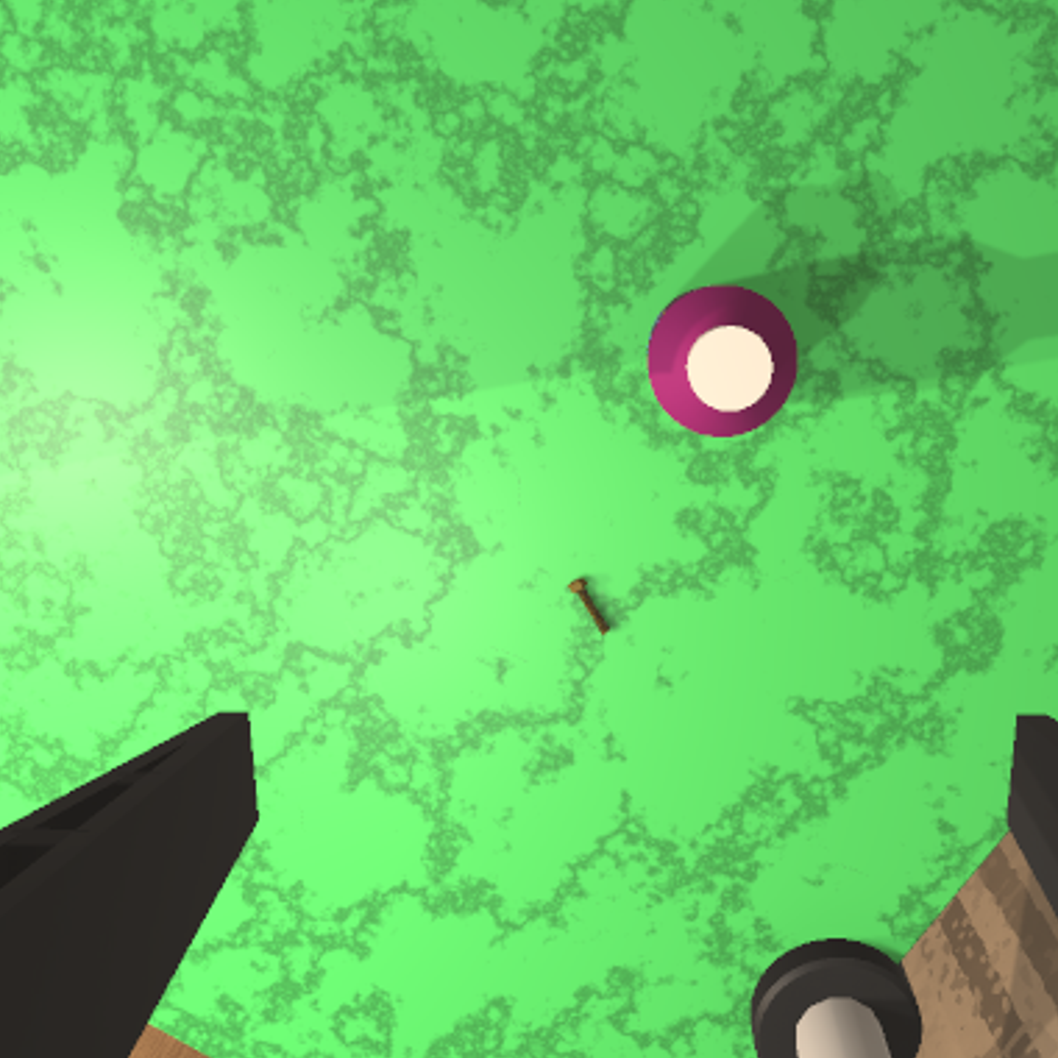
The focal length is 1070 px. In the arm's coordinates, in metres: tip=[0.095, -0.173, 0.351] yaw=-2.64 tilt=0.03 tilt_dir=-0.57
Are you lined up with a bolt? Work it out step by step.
Bolt: pixel (588, 602)
Going straight down, the gripper lands at: (643, 421)
Error right in the picture ≈ -0.027 m
Error up in the picture ≈ -0.089 m
Picture right, in the arm's axes = (cos(yaw), sin(yaw)) = (cos(-2.64), sin(-2.64)) = (-0.877, -0.481)
Picture up, in the arm's axes = (-sin(yaw), cos(yaw)) = (0.481, -0.877)
Move = error right × picture right + error up × picture up = -0.027 × (-0.877, -0.481) + (-0.089) × (0.481, -0.877) = (-0.019, 0.091) m
New position = tip + move = (0.095, -0.173) + (-0.019, 0.091) = (0.076, -0.082) m
Distance to move = √((-0.019)² + 0.091²) = 0.093 m
Lined up (within 0.02 m)? 0.093 ≥ 0.02, so no
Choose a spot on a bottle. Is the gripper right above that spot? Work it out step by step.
Bottle: pixel (722, 360)
Going straight down, the gripper lands at: (643, 421)
Error right in the picture ≈ 0.028 m
Error up in the picture ≈ 0.036 m
Picture right, in the arm's axes = (cos(yaw), sin(yaw)) = (cos(-2.64), sin(-2.64)) = (-0.877, -0.481)
Picture up, in the arm's axes = (-sin(yaw), cos(yaw)) = (0.481, -0.877)
Move = error right × picture right + error up × picture up = 0.028 × (-0.877, -0.481) + 0.036 × (0.481, -0.877) = (-0.007, -0.045) m
New position = tip + move = (0.095, -0.173) + (-0.007, -0.045) = (0.088, -0.218) m
Distance to move = √((-0.007)² + (-0.045)²) = 0.046 m
Lined up (within 0.02 m)? 0.046 ≥ 0.02, so no
